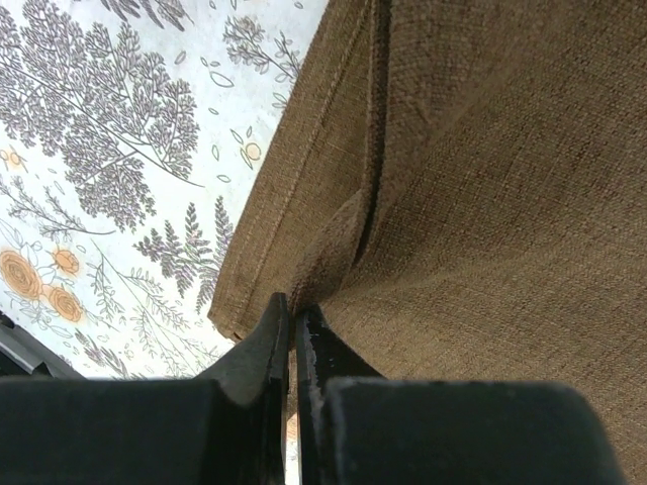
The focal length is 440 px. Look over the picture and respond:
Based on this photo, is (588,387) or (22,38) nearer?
(588,387)

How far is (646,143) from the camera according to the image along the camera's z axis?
0.380 feet

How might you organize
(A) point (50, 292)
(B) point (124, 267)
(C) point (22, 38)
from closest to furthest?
1. (C) point (22, 38)
2. (B) point (124, 267)
3. (A) point (50, 292)

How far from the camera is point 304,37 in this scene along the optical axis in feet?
0.533

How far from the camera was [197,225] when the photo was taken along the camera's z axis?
0.218 meters

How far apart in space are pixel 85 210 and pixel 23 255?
3.16 inches

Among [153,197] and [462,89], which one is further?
[153,197]

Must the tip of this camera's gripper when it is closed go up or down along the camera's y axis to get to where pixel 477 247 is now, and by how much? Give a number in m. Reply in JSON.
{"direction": "up", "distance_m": 0.019}

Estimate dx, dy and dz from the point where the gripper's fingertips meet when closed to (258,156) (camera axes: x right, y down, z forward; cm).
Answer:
(-1.8, -5.8, 4.1)

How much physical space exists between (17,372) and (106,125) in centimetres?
25.8

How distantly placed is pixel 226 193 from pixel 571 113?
0.141 m

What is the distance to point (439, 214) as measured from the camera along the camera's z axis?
5.09 inches

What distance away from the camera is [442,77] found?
0.102 metres

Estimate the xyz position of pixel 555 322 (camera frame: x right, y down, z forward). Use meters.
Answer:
(0.077, 0.027, 0.149)

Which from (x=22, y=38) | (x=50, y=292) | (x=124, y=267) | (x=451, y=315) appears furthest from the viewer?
(x=50, y=292)

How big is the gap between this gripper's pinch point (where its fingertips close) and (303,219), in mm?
33

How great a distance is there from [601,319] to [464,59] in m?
0.097

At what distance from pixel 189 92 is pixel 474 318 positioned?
0.148 metres

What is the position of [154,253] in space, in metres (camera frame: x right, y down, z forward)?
(-0.094, 0.006, 0.237)

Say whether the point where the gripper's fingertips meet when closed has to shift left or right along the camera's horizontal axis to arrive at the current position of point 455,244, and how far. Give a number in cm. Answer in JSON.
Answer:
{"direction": "right", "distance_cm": 5.0}

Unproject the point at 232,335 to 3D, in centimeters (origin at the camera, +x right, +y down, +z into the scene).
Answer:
(-5.0, 5.1, 23.5)

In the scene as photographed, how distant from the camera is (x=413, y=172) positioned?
118 millimetres

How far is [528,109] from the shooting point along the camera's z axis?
11.4 centimetres

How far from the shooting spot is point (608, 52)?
0.108 meters

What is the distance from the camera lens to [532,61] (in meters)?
0.108

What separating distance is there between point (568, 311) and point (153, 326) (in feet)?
0.728
